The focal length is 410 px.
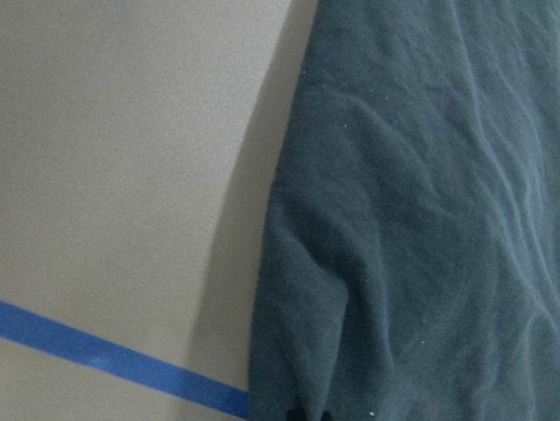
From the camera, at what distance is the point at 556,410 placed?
27.7 cm

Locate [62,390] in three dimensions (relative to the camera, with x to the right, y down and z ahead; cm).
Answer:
(-7.1, 5.9, 13.3)

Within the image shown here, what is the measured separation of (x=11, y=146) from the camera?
125 millimetres

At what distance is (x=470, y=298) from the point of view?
211 millimetres

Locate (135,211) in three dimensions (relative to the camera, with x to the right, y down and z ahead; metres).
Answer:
(-0.050, 0.000, 0.144)

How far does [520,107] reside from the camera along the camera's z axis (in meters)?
0.265

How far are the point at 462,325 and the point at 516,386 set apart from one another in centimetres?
7.4

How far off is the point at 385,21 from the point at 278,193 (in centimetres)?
10.2

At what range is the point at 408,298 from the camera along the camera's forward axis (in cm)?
19.3

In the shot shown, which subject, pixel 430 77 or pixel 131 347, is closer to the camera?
pixel 131 347

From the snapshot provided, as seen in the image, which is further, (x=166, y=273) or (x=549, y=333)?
(x=549, y=333)

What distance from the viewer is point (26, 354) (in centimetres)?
12.8

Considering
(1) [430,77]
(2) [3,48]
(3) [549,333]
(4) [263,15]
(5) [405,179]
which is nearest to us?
(2) [3,48]

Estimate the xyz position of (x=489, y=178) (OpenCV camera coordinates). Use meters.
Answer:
(0.116, -0.018, 0.227)

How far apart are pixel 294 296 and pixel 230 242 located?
0.033 meters

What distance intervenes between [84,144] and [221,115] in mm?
50

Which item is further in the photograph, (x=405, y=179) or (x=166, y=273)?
(x=405, y=179)

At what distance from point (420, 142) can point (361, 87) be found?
0.136ft

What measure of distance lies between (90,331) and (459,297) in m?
0.169

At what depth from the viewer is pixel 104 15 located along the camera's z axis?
0.138 metres

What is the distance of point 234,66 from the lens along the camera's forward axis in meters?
0.162

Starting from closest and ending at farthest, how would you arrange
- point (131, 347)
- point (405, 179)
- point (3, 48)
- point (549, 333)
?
1. point (3, 48)
2. point (131, 347)
3. point (405, 179)
4. point (549, 333)

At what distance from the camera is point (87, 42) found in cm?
13.5
